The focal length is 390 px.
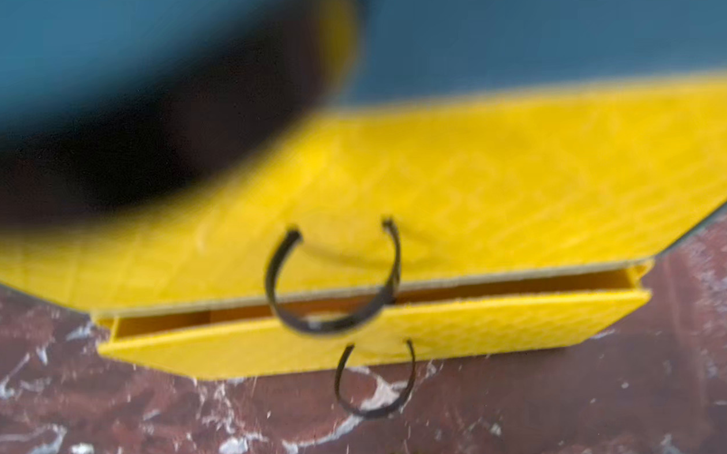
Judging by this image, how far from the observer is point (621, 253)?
11.0 cm

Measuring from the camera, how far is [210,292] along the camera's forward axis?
0.401 ft

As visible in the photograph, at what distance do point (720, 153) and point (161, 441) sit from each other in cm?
23.1

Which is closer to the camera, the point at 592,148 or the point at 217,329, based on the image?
the point at 592,148

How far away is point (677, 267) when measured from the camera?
0.186 metres

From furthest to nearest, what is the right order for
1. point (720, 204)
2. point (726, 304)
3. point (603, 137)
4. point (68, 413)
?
point (68, 413), point (726, 304), point (720, 204), point (603, 137)

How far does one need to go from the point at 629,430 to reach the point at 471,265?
0.402ft

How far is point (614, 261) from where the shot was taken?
0.114m

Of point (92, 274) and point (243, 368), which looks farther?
point (243, 368)

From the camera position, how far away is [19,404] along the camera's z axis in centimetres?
21.1

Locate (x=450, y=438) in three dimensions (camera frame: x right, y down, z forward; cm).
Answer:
(4.0, 9.0, 16.9)

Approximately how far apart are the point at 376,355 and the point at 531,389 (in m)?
0.075

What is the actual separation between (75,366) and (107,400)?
0.090 ft

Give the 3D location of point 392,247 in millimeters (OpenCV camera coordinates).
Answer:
(8, 5, 103)

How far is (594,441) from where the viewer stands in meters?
0.159

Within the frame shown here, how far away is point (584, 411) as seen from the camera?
165 mm

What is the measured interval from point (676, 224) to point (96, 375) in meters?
0.258

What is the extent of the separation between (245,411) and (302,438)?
31 millimetres

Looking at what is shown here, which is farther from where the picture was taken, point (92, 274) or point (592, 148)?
point (92, 274)

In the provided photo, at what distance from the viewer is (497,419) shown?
0.556 feet

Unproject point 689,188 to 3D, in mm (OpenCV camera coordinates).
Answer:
(72, -8, 79)

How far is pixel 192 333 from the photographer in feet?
0.437

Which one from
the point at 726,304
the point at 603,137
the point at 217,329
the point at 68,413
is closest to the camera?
the point at 603,137
